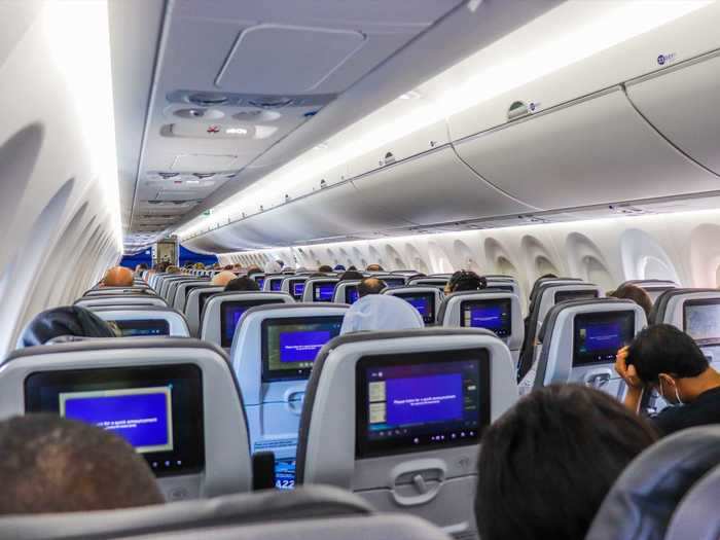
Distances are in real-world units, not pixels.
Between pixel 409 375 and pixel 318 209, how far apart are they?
497 inches

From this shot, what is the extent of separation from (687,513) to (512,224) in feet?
34.4

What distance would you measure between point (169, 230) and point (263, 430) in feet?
92.0

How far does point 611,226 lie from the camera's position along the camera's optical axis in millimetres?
9734

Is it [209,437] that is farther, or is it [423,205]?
[423,205]

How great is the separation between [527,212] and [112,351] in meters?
7.84

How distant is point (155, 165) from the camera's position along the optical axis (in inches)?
424

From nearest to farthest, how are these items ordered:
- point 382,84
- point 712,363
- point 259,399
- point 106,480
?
point 106,480
point 259,399
point 712,363
point 382,84

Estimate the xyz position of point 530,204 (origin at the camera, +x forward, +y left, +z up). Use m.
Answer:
(8.70, -2.06, 0.80)

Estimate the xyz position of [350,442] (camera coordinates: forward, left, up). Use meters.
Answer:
(2.29, 0.03, -0.55)

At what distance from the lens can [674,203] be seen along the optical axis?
7273 millimetres

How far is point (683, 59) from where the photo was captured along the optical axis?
439cm

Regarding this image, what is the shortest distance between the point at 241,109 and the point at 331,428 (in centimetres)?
503

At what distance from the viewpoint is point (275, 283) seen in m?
11.3

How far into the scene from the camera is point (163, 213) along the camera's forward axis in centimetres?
2078

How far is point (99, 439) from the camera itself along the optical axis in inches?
31.7

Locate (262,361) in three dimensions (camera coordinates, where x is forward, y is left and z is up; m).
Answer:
(3.86, 0.52, -0.49)

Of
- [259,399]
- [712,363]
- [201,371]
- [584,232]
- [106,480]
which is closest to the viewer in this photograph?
[106,480]

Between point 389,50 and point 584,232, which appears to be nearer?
point 389,50

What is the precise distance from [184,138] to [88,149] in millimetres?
1242

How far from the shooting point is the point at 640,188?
6.86 metres

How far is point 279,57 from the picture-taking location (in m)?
4.89

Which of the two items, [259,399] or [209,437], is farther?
[259,399]
